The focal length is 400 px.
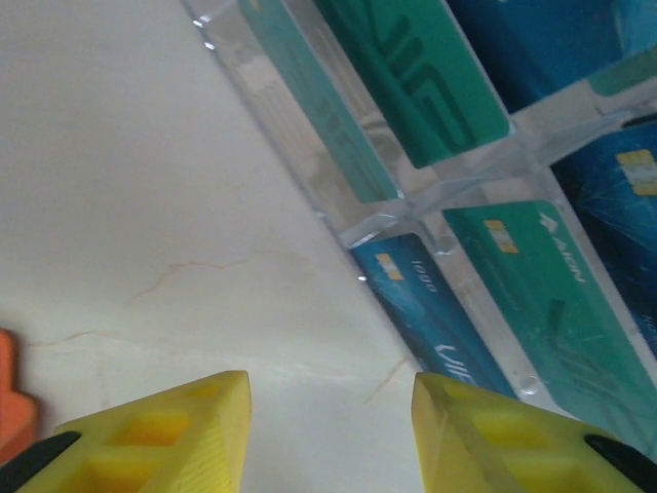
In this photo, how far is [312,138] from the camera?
6.20 inches

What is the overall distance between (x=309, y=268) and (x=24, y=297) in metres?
0.132

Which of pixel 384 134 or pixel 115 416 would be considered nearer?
pixel 115 416

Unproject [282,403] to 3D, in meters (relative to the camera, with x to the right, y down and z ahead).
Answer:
(-0.020, 0.071, 0.182)

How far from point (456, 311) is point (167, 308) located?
12.1cm

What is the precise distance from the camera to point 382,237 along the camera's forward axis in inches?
5.80

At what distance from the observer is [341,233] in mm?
164

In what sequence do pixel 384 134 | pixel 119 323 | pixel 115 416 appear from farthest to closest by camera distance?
pixel 119 323 → pixel 384 134 → pixel 115 416

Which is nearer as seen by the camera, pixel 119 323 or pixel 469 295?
pixel 469 295

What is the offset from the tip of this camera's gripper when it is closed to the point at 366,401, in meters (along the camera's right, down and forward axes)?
(0.017, 0.035, 0.084)

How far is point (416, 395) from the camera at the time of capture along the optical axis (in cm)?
9.1

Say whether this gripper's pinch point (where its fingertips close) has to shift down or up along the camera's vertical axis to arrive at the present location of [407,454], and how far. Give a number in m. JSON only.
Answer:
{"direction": "down", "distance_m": 0.061}

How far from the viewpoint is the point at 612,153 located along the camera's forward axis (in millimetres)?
94

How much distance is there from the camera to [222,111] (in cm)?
15.8

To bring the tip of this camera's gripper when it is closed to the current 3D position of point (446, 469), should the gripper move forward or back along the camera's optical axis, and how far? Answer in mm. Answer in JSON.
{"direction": "back", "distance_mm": 24}

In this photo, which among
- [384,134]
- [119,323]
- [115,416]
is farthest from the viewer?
[119,323]

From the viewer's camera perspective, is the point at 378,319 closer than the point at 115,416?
No

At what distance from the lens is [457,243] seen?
0.158 m

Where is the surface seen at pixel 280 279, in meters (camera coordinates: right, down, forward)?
(-0.019, 0.014, 0.170)

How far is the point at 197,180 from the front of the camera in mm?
164

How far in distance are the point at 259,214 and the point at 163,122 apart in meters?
0.053

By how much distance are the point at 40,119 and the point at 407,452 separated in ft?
0.699

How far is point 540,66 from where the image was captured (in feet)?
0.286

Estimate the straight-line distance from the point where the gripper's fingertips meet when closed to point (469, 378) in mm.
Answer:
74

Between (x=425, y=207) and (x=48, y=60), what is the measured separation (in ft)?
0.529

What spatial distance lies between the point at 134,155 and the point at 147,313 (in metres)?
0.068

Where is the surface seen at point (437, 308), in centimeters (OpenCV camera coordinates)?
(3.8, 2.1, 13.6)
